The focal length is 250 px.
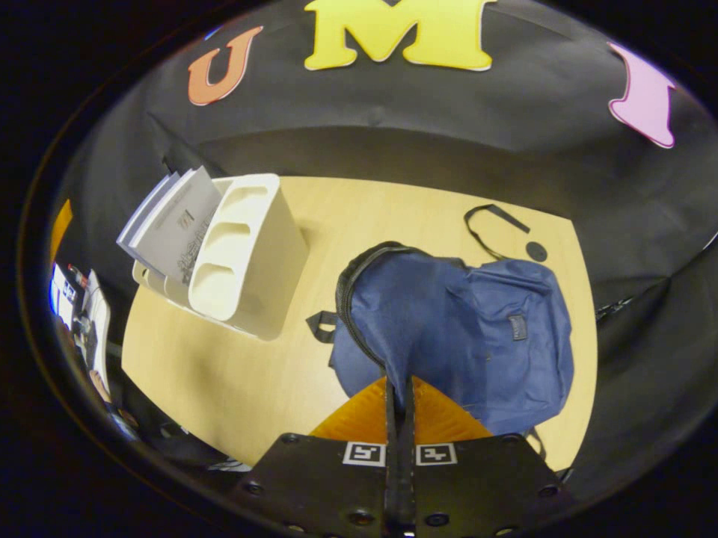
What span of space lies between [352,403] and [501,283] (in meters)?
0.341

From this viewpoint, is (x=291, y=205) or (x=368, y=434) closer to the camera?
(x=368, y=434)

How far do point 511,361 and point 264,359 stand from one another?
406mm

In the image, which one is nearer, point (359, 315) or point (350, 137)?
point (359, 315)

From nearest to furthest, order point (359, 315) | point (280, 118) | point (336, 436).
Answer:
point (336, 436) → point (359, 315) → point (280, 118)

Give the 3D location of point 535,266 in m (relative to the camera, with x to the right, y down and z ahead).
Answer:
(0.313, -0.008, 0.348)

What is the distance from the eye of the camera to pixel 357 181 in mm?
578

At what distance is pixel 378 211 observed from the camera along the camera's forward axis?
0.514 m

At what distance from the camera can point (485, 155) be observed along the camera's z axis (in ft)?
1.232

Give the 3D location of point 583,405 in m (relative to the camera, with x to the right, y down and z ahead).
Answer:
(0.391, 0.291, 0.219)

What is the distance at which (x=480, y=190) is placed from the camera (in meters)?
0.482

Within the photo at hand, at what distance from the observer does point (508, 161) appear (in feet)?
1.186

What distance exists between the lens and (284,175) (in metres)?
0.632

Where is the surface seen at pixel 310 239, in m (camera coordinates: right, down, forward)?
(-0.103, -0.070, 0.497)

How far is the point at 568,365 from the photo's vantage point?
0.811 feet

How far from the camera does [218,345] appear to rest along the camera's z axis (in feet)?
1.302

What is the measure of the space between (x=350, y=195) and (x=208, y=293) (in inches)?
15.67

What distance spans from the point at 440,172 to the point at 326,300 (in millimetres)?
387

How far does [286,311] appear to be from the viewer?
410 mm

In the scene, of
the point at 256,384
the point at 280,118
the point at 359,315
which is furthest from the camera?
the point at 280,118

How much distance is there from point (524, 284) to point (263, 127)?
68.7 centimetres

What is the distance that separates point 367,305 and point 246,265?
20.1 cm
